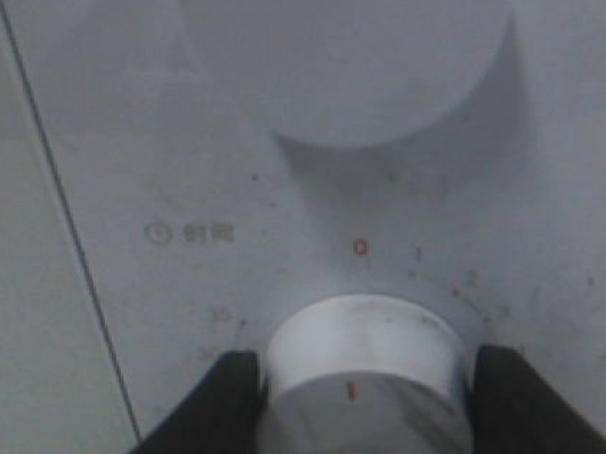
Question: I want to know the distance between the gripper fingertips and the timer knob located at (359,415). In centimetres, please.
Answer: Roughly 0.9 cm.

